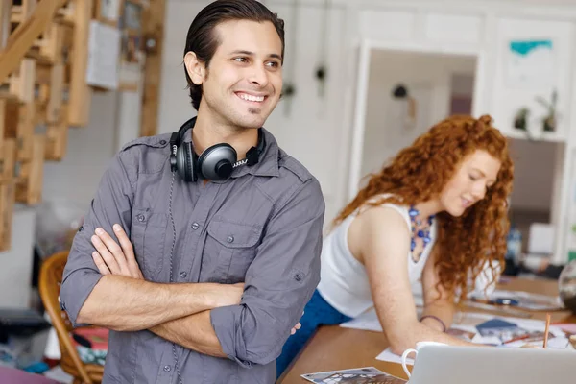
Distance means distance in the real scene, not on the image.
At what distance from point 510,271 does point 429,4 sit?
7.87 feet

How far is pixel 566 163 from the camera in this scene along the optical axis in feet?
18.7

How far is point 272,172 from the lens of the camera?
1.65 metres

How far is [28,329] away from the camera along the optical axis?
3602mm

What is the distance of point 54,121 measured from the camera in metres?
3.62

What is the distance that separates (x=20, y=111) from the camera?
10.8 ft

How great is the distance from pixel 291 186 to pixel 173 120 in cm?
454

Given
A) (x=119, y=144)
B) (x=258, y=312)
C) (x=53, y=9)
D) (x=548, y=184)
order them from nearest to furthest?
(x=258, y=312)
(x=53, y=9)
(x=119, y=144)
(x=548, y=184)

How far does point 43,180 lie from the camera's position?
17.6 ft

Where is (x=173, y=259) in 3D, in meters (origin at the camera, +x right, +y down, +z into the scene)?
(-0.25, 0.15, 1.62)

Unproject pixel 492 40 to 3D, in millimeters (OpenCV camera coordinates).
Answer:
(1582, -1172, 5762)

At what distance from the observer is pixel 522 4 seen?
5.74 metres

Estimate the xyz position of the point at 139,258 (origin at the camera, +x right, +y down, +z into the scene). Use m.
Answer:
(-0.33, 0.15, 1.65)

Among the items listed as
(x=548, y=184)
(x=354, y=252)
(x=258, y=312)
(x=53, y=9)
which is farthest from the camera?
(x=548, y=184)

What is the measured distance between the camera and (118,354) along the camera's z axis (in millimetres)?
1646

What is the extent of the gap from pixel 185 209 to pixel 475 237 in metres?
1.19

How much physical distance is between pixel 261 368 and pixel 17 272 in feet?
8.56

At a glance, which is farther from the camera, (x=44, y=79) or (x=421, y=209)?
(x=44, y=79)

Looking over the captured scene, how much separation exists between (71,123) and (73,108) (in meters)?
0.08

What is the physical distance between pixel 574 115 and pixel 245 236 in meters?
4.76

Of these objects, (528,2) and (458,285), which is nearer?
(458,285)

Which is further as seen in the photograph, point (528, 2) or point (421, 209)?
point (528, 2)

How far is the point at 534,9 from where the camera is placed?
5.73m
